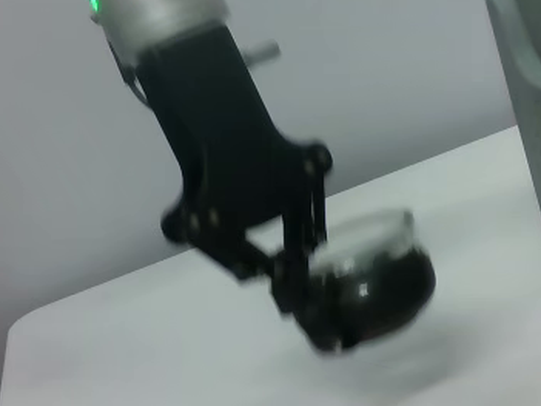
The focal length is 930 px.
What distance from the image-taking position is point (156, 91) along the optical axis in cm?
39.7

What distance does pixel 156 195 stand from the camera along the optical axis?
839 millimetres

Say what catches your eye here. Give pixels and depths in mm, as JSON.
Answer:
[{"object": "teacup", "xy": [373, 280], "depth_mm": 437}]

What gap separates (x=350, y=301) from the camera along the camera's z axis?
0.436 meters

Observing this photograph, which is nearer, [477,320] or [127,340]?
[477,320]

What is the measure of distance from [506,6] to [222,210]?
16.0 cm

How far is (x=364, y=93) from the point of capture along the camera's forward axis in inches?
33.69

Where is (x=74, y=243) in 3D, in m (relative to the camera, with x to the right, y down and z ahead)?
(-0.175, 0.036, 0.836)

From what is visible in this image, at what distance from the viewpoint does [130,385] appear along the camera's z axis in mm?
627

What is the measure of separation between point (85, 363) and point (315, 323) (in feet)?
0.951

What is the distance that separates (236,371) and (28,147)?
315mm

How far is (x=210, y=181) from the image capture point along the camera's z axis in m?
0.407

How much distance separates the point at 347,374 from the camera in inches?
21.75

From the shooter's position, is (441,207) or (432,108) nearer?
(441,207)

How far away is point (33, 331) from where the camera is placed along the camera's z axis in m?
0.771

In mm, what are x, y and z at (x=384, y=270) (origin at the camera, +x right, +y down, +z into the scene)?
(53, 32, 438)

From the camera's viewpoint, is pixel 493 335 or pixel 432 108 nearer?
pixel 493 335

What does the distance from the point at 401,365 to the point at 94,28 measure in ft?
1.328
